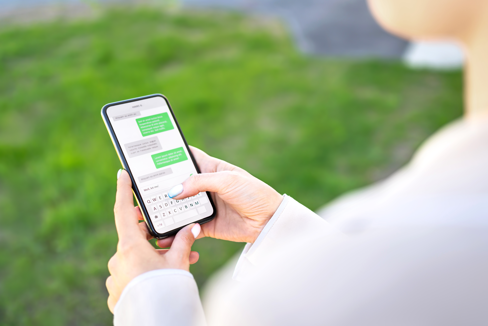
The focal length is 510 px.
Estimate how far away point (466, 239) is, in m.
0.28
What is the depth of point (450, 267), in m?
0.28
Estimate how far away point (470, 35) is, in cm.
51.3
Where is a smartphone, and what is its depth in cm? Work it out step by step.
Location: (156, 162)
Endpoints: (129, 99), (183, 227)
Apparent span = √((183 - 129)² + (227 - 99)²) = 139 px
Physical span ≈ 13.8 cm
Distance from the camera = focal length · physical span / apparent span = 510 · 13.8 / 139 = 50.6 cm
